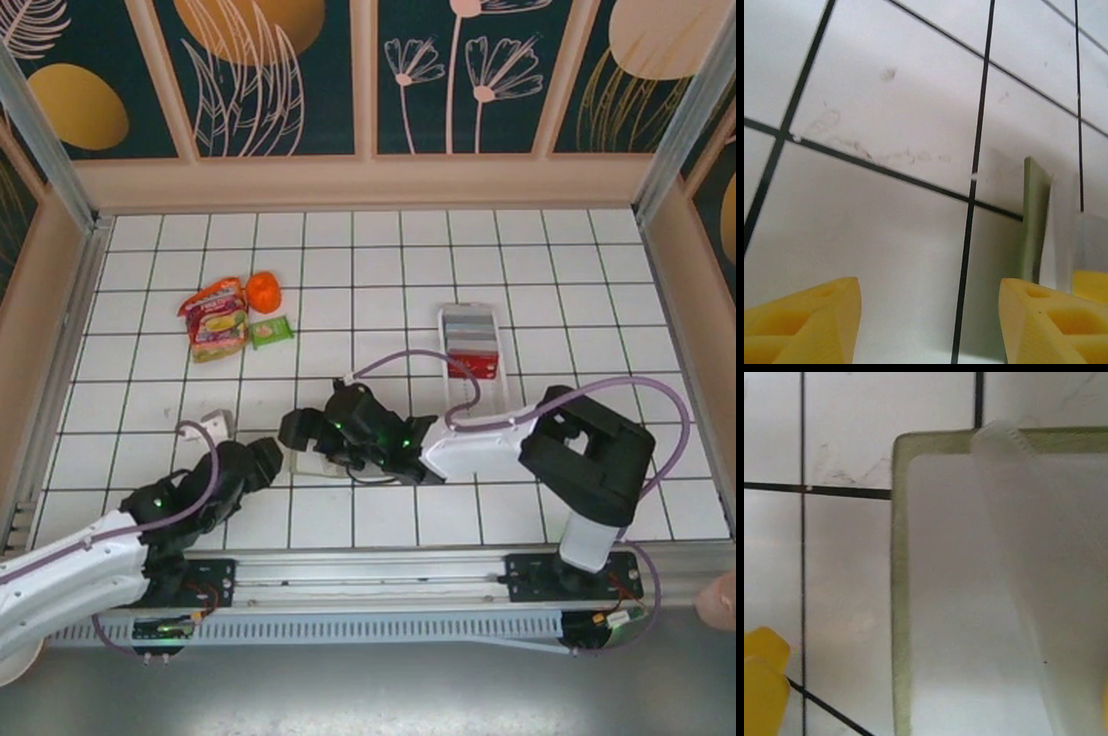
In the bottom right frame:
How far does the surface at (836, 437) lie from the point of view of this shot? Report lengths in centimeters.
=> 18.7 cm
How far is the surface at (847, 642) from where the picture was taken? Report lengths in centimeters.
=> 19.6 cm
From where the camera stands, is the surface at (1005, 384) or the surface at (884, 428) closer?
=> The surface at (1005, 384)
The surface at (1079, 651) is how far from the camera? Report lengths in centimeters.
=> 10.7 cm
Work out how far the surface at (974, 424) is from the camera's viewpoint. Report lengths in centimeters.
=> 13.9 cm
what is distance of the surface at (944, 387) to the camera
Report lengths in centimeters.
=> 14.5 cm
